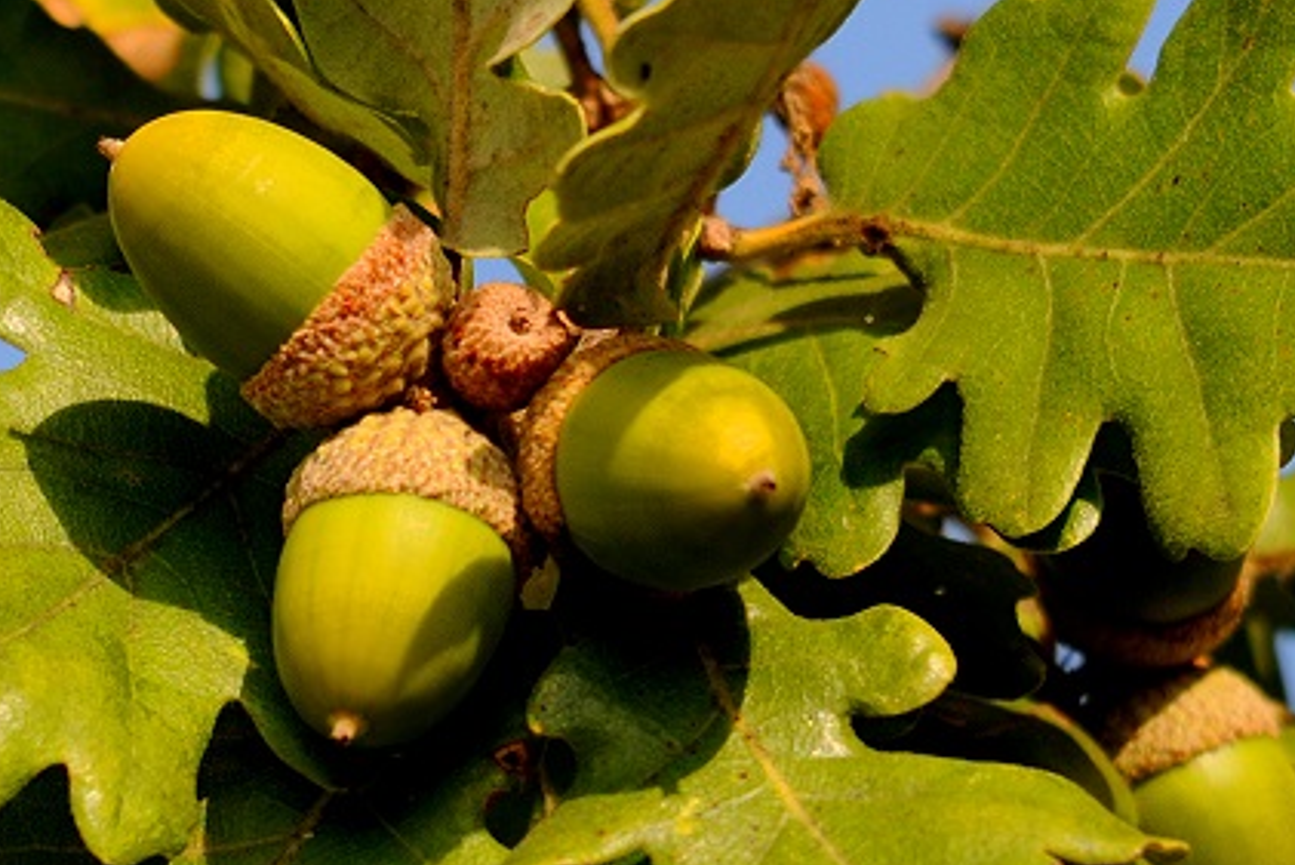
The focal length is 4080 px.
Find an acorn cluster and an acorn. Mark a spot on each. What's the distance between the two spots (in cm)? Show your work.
Acorn cluster: pixel (432, 420), depth ≈ 30.8 cm
Acorn: pixel (278, 263), depth ≈ 30.0 cm
Difference in the image plane ≈ 1.6 cm
Depth difference = 30.8 − 30.0 = 0.8 cm
Straight-line distance = √(difference in the image plane² + depth difference²) = √(1.6² + 0.8²) = 1.8 cm
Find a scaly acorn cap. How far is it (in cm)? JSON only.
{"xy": [416, 472], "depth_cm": 30.0}
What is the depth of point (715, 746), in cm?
30.1
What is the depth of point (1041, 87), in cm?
31.6
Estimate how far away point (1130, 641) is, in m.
0.333
